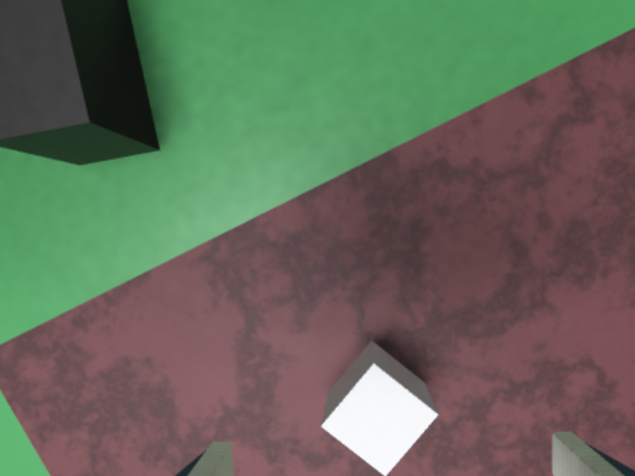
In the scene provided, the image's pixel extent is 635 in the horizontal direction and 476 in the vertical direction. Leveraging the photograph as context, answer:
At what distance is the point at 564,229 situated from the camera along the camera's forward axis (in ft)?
0.731

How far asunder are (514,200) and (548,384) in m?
0.115

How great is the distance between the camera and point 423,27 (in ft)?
0.761

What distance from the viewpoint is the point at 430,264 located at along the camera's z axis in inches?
9.14

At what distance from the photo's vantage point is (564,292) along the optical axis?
223 millimetres

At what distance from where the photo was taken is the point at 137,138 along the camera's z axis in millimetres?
227

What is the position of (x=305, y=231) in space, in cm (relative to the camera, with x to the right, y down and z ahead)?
(-0.6, -0.3, 24.0)

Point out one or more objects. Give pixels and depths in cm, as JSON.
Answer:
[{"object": "block", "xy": [47, 47], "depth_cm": 19.1}, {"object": "cube", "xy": [379, 408], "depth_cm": 19.5}]

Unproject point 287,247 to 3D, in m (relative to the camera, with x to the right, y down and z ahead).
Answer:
(-0.016, 0.006, 0.242)

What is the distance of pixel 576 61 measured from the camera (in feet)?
0.724

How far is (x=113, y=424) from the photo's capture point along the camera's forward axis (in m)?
0.256

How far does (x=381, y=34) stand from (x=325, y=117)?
57 millimetres

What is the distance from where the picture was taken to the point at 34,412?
0.261 meters
